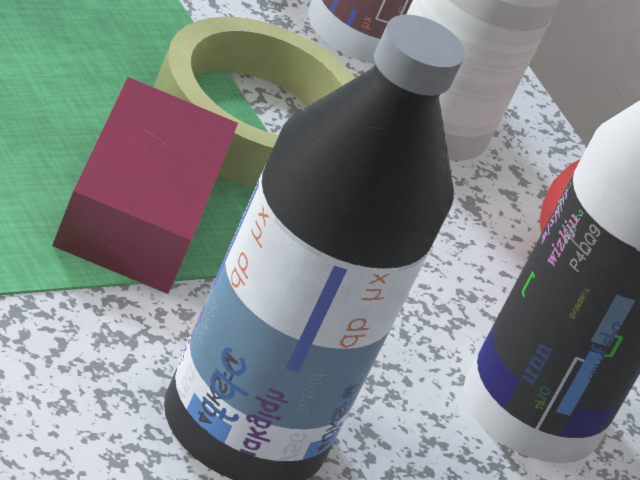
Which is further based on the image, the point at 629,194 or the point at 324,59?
the point at 324,59

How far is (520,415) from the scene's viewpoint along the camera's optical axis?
43.81 inches

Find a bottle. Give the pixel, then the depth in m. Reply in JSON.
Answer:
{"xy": [320, 265], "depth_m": 0.982}

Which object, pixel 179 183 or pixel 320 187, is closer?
pixel 320 187

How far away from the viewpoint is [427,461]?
1097mm

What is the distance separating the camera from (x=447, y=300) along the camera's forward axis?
118.6 cm

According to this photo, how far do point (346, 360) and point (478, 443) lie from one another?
0.405 feet

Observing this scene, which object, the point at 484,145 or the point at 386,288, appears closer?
the point at 386,288

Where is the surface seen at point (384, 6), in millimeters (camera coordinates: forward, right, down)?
(1289, 31, -112)

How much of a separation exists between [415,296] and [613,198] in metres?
0.154

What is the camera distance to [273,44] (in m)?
1.252

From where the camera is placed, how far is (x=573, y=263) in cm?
107.2

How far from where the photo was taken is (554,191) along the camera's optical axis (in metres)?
1.211

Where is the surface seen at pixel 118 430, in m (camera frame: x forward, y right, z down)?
(1.046, -0.078, 0.074)

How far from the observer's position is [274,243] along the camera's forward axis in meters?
0.989

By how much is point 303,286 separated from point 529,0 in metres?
0.279

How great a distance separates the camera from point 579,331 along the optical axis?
1.082 m

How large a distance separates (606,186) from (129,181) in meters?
0.201
